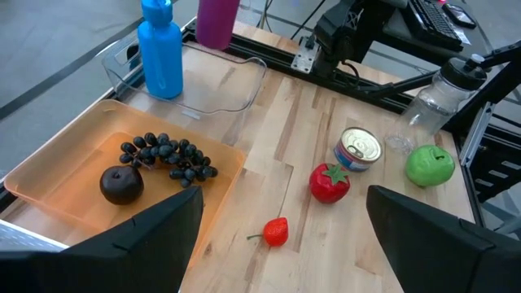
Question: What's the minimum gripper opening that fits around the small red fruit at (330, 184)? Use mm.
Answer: 64 mm

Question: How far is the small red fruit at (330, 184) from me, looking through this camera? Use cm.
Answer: 41.9 cm

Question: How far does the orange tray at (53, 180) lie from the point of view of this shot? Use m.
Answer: 0.384 m

